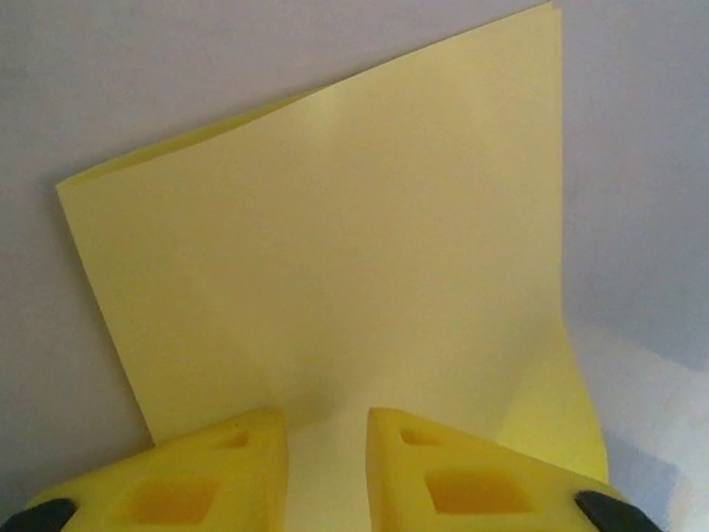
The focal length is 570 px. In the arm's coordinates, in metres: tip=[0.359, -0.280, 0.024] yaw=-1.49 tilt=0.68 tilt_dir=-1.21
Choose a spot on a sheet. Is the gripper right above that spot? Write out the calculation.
Sheet: pixel (342, 242)
Going straight down, the gripper lands at: (303, 421)
Gap right in the image ~ 0.009 m
Gap up in the image ~ 0.031 m
Image right, in the arm's axes = (cos(yaw), sin(yaw)) = (cos(-1.49), sin(-1.49)) = (0.081, -0.997)
Image up, in the arm's axes = (-sin(yaw), cos(yaw)) = (0.997, 0.081)
Move = gap right * image right + gap up * image up = 0.009 * (0.081, -0.997) + 0.031 * (0.997, 0.081) = (0.032, -0.006) m
Target = tip + move = (0.359, -0.280) + (0.032, -0.006) = (0.391, -0.286) m
Distance to move = sqrt(0.032**2 + (-0.006)**2) = 0.033 m
Lined up (within 0.02 m)? 0.033 >= 0.02, so no
